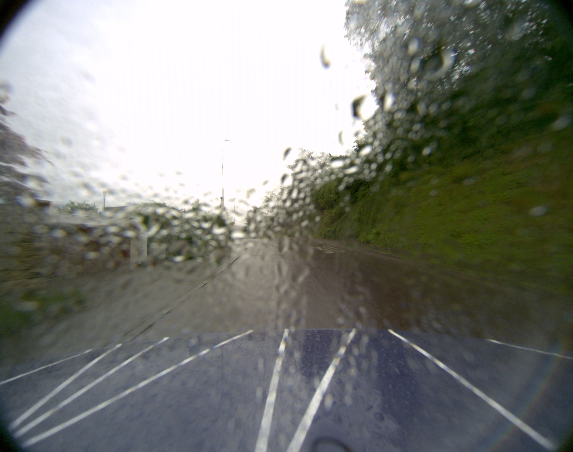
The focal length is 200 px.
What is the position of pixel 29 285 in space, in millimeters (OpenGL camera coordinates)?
(-4377, -981, -3417)

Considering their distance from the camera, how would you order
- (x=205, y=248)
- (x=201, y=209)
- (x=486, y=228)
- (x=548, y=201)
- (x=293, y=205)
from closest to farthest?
1. (x=548, y=201)
2. (x=486, y=228)
3. (x=205, y=248)
4. (x=201, y=209)
5. (x=293, y=205)

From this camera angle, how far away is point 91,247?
1094 centimetres

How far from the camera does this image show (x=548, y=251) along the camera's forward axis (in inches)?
203

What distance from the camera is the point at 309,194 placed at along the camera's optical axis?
129 ft

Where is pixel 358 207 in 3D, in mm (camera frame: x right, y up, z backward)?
(6513, 1929, -18429)

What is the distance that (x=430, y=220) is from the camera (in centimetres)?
962

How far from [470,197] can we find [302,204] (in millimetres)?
28699

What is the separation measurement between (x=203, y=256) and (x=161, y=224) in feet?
22.1

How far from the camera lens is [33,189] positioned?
12.5 feet

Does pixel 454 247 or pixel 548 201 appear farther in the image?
pixel 454 247

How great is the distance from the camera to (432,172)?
11.3 metres

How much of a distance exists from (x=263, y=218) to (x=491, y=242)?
6608cm

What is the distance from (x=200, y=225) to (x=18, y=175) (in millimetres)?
11002

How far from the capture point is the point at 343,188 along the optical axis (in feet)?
77.5

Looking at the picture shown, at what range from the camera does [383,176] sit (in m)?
15.6

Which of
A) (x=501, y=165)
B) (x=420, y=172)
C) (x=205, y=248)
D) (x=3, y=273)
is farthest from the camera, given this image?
(x=420, y=172)

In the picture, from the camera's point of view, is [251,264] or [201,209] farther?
[201,209]

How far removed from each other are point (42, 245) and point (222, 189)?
37.6 feet

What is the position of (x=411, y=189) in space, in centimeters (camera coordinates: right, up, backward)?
(764, 244, -1247)

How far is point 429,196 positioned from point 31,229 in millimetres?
13664

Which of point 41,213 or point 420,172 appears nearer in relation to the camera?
point 41,213

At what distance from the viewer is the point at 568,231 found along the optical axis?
503cm
